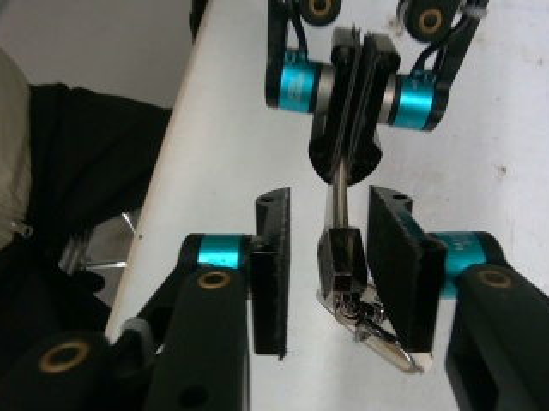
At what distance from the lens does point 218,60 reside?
32.4cm

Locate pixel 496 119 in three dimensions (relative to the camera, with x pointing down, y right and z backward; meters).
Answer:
(-0.070, 0.180, -0.292)

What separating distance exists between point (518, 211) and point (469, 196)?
3.7cm

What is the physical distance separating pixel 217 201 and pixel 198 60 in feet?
0.438

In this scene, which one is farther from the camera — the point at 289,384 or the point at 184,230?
the point at 184,230

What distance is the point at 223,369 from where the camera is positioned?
0.050 m

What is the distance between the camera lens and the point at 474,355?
66 mm

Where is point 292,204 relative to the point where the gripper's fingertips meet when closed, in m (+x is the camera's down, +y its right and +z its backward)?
(-0.007, 0.000, -0.164)

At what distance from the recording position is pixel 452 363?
7.4cm

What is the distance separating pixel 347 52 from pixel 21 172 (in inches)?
15.40

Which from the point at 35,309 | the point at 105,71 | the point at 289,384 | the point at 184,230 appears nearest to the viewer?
the point at 289,384

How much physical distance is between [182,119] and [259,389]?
0.210 meters

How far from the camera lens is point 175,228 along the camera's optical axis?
274mm

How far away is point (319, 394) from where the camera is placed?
0.231 metres

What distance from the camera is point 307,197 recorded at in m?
0.277

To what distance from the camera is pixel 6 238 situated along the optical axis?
0.368m

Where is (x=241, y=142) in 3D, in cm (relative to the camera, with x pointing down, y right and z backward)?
(-4.9, -2.6, -29.5)

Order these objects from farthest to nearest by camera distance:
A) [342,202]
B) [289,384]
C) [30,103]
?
[30,103]
[289,384]
[342,202]

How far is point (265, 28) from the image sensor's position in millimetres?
335

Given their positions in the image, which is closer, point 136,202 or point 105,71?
point 136,202

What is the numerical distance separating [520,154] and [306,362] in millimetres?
226

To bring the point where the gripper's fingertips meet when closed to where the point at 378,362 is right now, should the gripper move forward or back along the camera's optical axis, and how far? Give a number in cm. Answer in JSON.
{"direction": "forward", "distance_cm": 12.4}

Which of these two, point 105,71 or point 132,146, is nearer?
point 132,146

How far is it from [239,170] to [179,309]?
0.758 ft

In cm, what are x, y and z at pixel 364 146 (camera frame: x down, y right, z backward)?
(-1.7, 2.6, -10.8)

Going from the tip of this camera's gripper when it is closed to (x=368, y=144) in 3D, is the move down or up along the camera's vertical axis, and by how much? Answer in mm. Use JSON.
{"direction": "up", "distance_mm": 24}

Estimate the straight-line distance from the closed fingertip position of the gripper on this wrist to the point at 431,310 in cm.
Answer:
4.4
